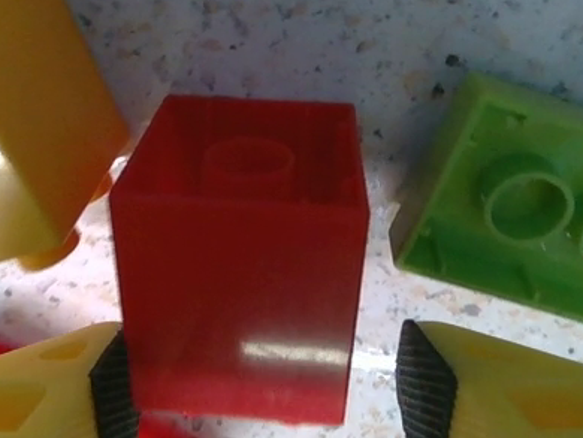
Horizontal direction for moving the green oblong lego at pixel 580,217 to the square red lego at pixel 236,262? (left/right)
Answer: Left
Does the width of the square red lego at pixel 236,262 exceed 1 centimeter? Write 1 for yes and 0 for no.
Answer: 1
